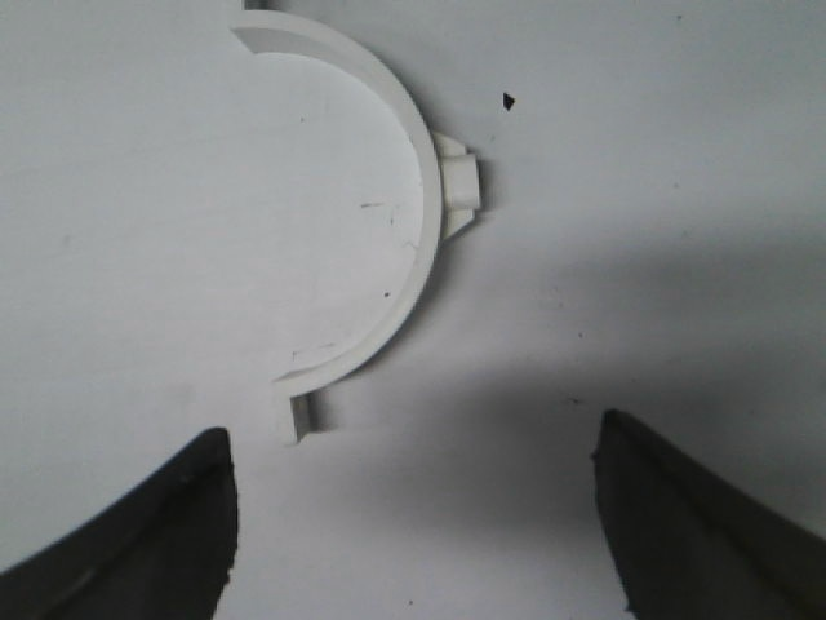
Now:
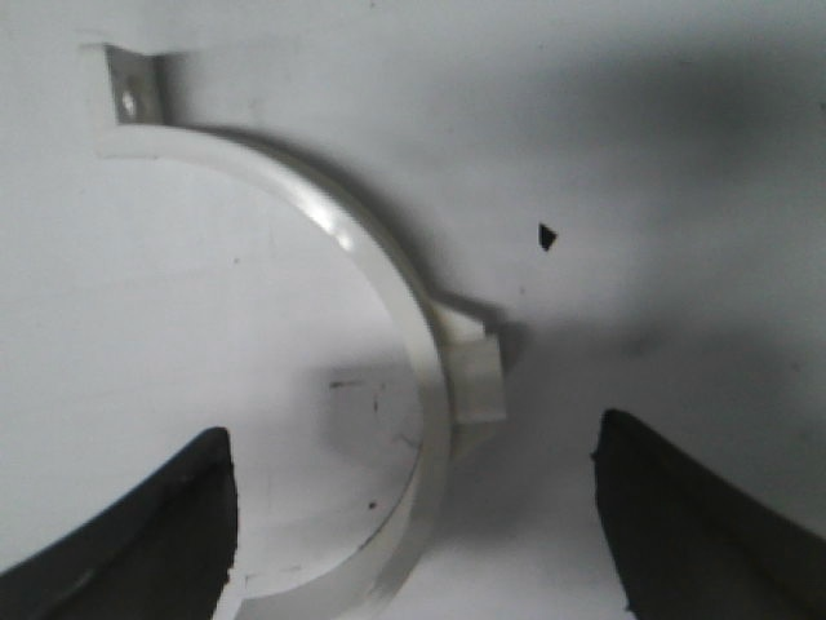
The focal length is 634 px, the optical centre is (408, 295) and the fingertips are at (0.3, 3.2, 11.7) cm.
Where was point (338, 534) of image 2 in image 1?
[362, 316]
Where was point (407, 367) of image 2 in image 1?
[415, 190]
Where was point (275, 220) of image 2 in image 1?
[332, 88]
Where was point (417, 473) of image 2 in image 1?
[417, 262]
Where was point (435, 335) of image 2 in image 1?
[434, 149]
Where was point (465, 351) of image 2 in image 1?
[453, 161]
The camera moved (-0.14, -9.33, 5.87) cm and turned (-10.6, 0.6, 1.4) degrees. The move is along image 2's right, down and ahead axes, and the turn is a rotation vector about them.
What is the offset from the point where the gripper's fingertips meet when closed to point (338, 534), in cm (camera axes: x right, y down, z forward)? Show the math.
Match in image 1: (362, 316)
Lens distortion: small
With the camera's turn undone = (362, 316) rotated by (10.6, -0.6, -1.4) degrees = (354, 199)
Shift in y = 199 - 534 = -335 px
Pixels from centre = 199 - 295 = -96 px
Depth = (focal length × move down - pixels from centre × move ahead) / shift = (634 × (-9.33) - (-96) × 5.87) / (-335) = (-5915.22 - (-563.52)) / (-335) = -5351.7 / (-335) = 16.0 cm
Right of the camera = (x - centre x) × depth / focal length = (338 - 408) × 16.0 / 634 = -1.8 cm
Down from the camera = (y - centre y) × depth / focal length = (534 - 295) × 16.0 / 634 = 6.0 cm
From the fingertips = (right, down, depth) - fingertips = (-1.8, 6.0, 16.0) - (0.3, 3.2, 11.7) = (-2.1, 2.8, 4.3) cm
Between the fingers? no
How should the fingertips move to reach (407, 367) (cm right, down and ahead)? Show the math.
Match in image 1: (415, 190)
Lens distortion: small
With the camera's turn undone = (415, 190) rotated by (10.6, -0.6, -1.4) degrees = (404, 64)
Shift in y = 64 - 367 = -303 px
Pixels from centre = 64 - 295 = -231 px
Depth = (focal length × move down - pixels from centre × move ahead) / shift = (634 × (-9.33) - (-231) × 5.87) / (-303) = (-5915.22 - (-1355.97)) / (-303) = -4559.25 / (-303) = 15.0 cm
Right of the camera = (x - centre x) × depth / focal length = (407 - 408) × 15.0 / 634 = 0.0 cm
Down from the camera = (y - centre y) × depth / focal length = (367 - 295) × 15.0 / 634 = 1.7 cm
From the fingertips = (right, down, depth) - fingertips = (0.0, 1.7, 15.0) - (0.3, 3.2, 11.7) = (-0.3, -1.5, 3.3) cm
Between the fingers? no
